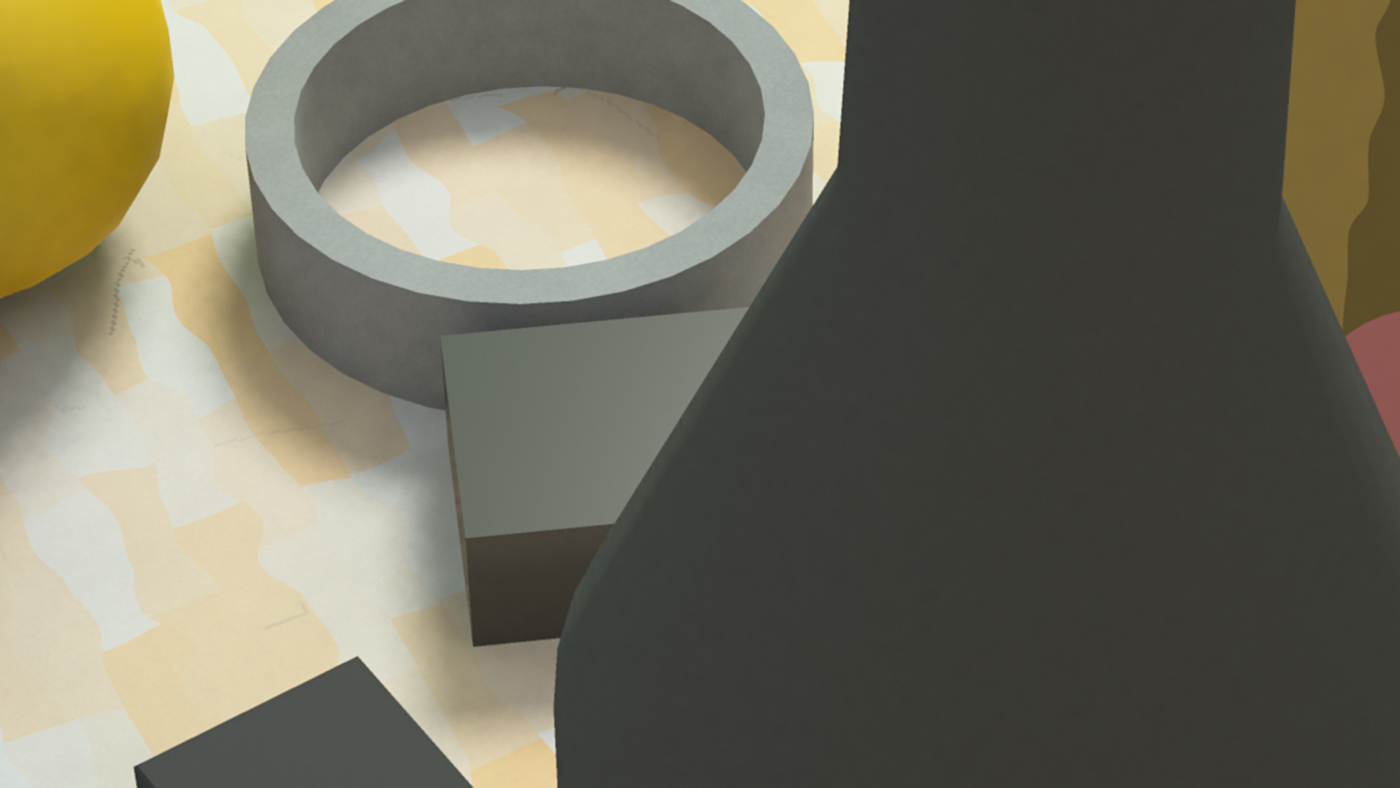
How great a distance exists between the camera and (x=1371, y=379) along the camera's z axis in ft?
1.483

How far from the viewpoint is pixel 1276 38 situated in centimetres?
26.1

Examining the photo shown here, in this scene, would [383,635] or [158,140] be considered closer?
[383,635]

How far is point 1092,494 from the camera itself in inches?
10.71

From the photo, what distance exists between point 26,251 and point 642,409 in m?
0.102

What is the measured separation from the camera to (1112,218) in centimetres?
26.1

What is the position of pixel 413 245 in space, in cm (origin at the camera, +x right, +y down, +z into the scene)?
(-4.7, -2.4, 64.1)

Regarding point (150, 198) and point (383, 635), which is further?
point (150, 198)

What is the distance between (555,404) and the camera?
579mm

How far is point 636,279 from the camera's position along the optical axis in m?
0.598

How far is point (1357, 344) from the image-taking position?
1.498 feet

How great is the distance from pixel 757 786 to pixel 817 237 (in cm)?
4.1

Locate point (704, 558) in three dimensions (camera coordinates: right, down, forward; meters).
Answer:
(0.000, 0.012, 0.291)

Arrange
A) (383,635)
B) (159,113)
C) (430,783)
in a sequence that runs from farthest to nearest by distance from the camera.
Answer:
(159,113), (383,635), (430,783)

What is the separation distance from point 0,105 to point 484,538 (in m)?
0.102

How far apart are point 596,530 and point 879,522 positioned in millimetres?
286

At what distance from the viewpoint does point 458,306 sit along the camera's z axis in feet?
1.955

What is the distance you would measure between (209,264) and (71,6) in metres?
0.060

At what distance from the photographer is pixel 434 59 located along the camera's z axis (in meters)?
0.662

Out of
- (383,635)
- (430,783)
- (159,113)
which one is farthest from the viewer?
(159,113)

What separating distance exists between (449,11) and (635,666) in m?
0.370

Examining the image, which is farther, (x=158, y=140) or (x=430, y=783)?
(x=158, y=140)

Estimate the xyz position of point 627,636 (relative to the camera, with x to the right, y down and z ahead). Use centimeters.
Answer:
(-0.6, 1.9, 30.1)
